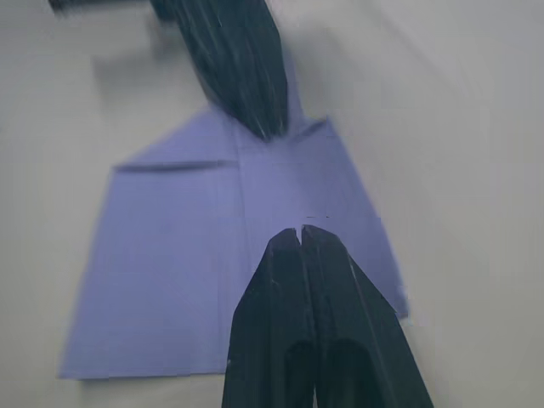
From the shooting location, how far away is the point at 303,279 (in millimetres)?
67

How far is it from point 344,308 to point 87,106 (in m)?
0.131

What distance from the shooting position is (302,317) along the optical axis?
6.1 cm

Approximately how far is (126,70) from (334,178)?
0.342 feet

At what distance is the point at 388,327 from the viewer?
0.062 metres

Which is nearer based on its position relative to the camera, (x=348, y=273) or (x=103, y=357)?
(x=348, y=273)

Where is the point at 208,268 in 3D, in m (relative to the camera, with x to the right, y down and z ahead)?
(-0.020, 0.021, 0.107)

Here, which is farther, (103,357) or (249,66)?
(249,66)

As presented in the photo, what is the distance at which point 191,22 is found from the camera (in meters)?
0.134

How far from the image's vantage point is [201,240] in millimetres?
113

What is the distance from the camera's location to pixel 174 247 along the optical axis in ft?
0.362

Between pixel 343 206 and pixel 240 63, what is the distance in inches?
2.64

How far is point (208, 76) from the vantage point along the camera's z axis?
0.135 m

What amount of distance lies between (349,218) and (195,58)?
0.090 m

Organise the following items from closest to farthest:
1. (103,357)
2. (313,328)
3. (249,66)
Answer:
(313,328) → (103,357) → (249,66)

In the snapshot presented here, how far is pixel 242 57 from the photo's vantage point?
0.419 feet

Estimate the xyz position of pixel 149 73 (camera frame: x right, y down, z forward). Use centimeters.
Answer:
(-5.5, -5.8, 14.8)

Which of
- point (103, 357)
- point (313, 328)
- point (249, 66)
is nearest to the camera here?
point (313, 328)

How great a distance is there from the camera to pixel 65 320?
94 mm

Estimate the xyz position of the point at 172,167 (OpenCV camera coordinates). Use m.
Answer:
(-0.038, -0.013, 0.126)

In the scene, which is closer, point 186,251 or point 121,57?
point 186,251

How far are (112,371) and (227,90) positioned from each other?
4.07 inches
